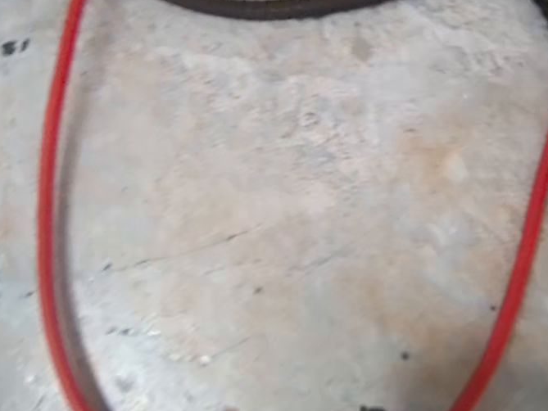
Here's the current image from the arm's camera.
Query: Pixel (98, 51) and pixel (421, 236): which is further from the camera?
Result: Pixel (98, 51).
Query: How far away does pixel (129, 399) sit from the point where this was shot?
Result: 13.3 cm.
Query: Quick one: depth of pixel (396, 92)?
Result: 12.4 cm.
